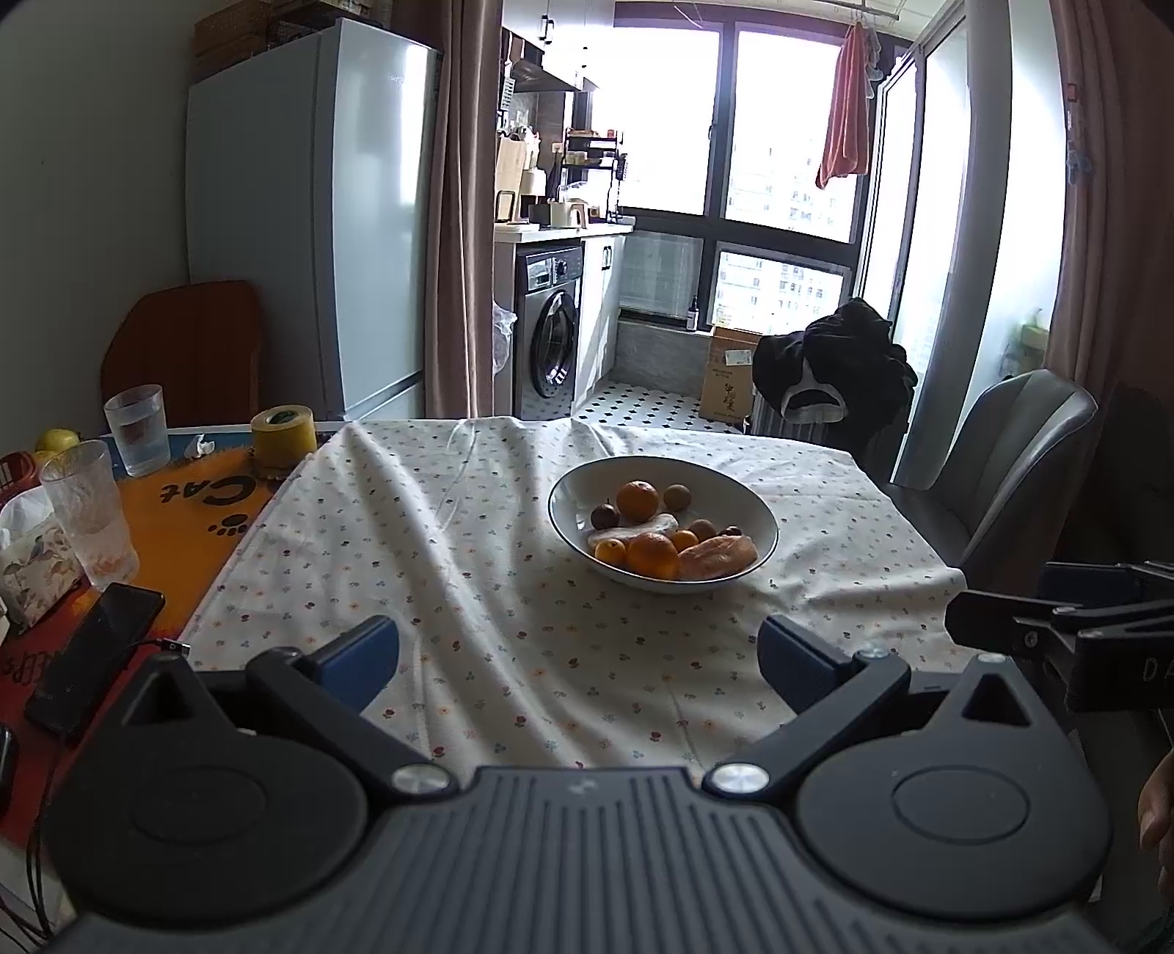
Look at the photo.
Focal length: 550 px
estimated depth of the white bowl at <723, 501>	52.4 cm
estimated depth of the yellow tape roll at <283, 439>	55.7 cm
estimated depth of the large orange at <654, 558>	41.6 cm
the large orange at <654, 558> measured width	4.1 cm
